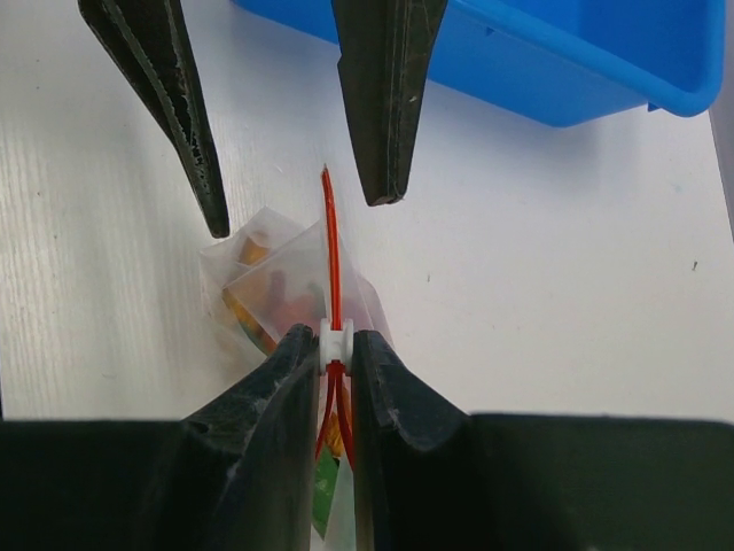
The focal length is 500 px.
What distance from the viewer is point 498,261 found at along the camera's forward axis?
0.434m

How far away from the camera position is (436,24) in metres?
0.117

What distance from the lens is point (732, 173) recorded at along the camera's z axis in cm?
57.6

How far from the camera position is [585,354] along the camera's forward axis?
0.462m

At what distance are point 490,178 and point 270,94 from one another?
0.661 ft

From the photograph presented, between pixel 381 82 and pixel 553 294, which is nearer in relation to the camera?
pixel 381 82

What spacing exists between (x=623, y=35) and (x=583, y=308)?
0.248m

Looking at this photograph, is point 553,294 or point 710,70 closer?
point 710,70

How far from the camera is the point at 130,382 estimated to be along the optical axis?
30.9cm

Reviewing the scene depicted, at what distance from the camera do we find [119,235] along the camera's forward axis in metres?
0.316

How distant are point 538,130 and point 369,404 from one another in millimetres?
440

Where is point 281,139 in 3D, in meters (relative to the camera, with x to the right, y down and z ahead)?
(-0.064, -0.102, 0.367)

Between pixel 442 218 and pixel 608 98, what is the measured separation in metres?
0.158

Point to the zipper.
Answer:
[329, 246]

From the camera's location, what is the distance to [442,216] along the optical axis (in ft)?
1.365

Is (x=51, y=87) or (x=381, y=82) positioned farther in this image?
(x=51, y=87)

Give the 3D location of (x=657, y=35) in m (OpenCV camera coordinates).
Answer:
(0.242, -0.200, 0.419)

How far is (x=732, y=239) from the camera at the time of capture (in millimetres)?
564
